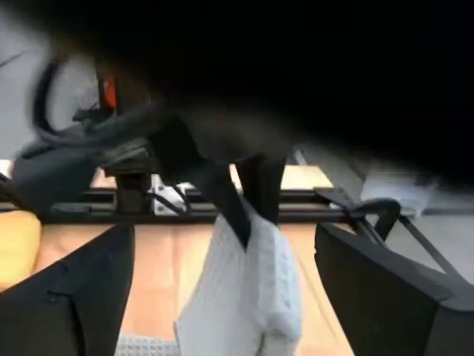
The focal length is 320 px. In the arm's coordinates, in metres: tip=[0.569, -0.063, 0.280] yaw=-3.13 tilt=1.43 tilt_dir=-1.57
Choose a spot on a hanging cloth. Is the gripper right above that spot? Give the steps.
Hanging cloth: pixel (250, 282)
Spot straight below the gripper: (228, 235)
Error right in the picture ≈ 0.016 m
Error up in the picture ≈ 0.017 m, ignoring height (the point only appears below the landing spot because of the viewpoint)
Picture right, in the arm's axes = (cos(yaw), sin(yaw)) = (cos(-3.13), sin(-3.13)) = (-1.000, -0.012)
Picture up, in the arm's axes = (-sin(yaw), cos(yaw)) = (0.012, -1.000)
Move = error right × picture right + error up × picture up = 0.016 × (-1.000, -0.012) + 0.017 × (0.012, -1.000) = (-0.016, -0.017) m
Target = tip + move = (0.569, -0.063) + (-0.016, -0.017) = (0.553, -0.080) m
Length of the move = √((-0.016)² + (-0.017)²) = 0.023 m
Lined up (within 0.02 m)? 0.023 ≥ 0.02, so no
